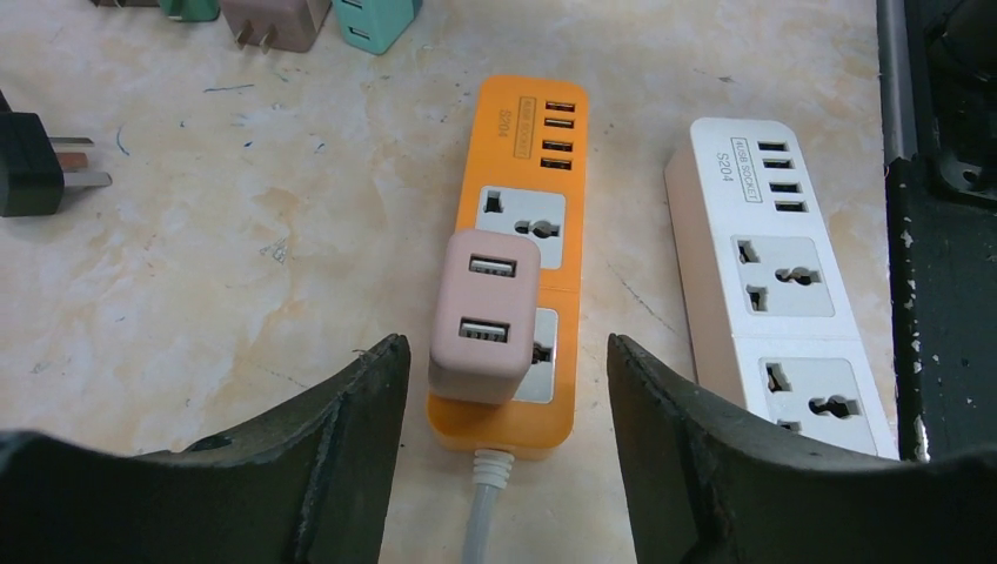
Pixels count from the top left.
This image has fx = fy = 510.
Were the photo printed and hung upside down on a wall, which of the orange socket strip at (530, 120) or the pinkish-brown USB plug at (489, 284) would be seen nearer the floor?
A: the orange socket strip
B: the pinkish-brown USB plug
A
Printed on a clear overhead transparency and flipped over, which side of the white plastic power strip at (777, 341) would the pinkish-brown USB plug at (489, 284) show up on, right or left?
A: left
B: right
B
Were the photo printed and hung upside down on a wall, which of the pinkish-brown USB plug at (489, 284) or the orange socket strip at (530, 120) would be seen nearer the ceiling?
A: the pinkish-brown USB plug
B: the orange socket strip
A
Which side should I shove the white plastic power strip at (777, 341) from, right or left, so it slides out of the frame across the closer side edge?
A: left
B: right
A
